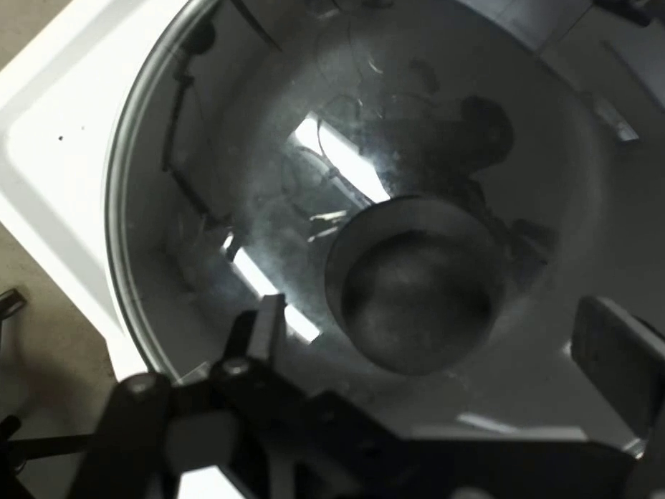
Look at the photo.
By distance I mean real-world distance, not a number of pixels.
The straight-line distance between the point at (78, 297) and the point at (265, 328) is 10 in.
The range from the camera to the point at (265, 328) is 5 in.
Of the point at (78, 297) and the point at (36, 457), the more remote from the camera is the point at (36, 457).
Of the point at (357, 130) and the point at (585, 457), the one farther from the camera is the point at (357, 130).
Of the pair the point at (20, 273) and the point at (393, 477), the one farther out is the point at (20, 273).
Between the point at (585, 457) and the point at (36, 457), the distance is 51 in.
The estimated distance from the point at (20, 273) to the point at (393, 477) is 55 in.
